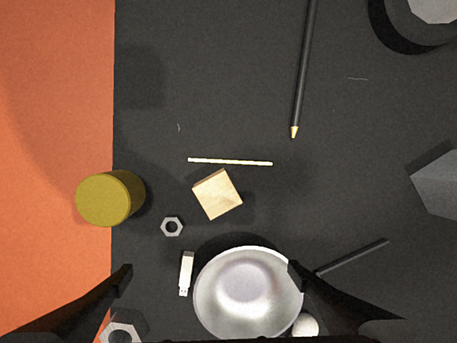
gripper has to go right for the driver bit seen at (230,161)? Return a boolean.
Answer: true
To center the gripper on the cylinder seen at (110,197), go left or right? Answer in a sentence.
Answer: The side of the gripper that the cylinder seen at (110,197) is on is the left.
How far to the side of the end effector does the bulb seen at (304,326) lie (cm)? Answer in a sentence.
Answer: The left/right displacement of the bulb seen at (304,326) relative to the tool tip is 9.6 centimeters to the right.
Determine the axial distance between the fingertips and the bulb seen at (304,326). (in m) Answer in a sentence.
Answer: Looking down the gripper's axis, the fingertips are behind the bulb seen at (304,326) by 0.047 meters.
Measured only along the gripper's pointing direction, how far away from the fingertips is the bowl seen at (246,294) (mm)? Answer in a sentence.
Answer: Along the tool axis, the bowl seen at (246,294) sits beyond the tool tip by 66 millimeters.
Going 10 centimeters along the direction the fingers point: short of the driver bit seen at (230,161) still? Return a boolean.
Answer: false
